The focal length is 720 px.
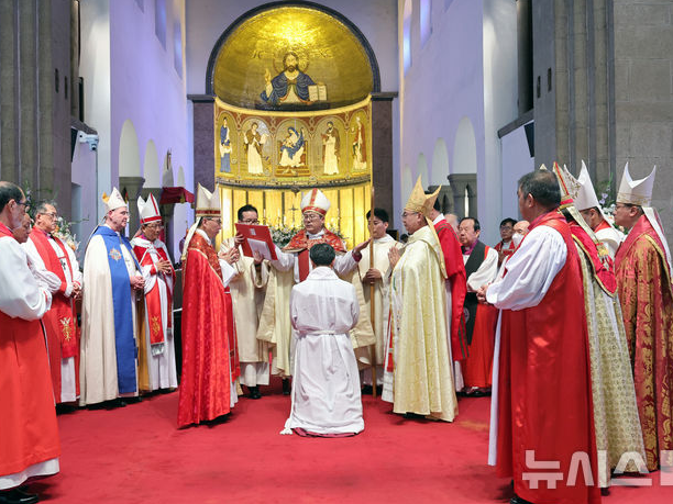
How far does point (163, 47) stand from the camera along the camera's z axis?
15.2 meters

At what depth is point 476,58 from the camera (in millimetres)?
11513

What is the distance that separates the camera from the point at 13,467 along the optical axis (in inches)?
141

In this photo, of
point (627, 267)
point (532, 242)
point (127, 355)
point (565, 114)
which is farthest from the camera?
point (565, 114)

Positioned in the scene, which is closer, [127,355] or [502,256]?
[127,355]

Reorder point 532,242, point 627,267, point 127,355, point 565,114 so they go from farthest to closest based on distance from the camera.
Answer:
point 565,114, point 127,355, point 627,267, point 532,242

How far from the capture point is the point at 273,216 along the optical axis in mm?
20038

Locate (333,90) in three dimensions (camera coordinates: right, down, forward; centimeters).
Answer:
(-8, -454, 2024)

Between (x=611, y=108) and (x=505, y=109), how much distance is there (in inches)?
157

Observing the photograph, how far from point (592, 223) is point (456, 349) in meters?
1.65

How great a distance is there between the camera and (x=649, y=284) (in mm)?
4604

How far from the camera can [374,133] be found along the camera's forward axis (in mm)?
18780

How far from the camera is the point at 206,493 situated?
393 centimetres

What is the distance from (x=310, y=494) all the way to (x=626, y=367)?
1.82 meters

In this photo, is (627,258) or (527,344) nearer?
(527,344)

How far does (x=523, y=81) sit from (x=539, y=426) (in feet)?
26.1

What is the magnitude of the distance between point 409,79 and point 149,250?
11.7 meters

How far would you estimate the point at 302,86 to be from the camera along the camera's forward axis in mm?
20213

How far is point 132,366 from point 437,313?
2732mm

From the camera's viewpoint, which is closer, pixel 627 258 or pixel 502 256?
pixel 627 258

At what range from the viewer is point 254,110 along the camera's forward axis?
65.9 feet

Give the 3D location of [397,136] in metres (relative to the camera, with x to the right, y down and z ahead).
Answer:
(1.59, -3.01, 18.83)

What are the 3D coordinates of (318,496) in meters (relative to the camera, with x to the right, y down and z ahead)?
(-0.10, 1.31, 3.85)
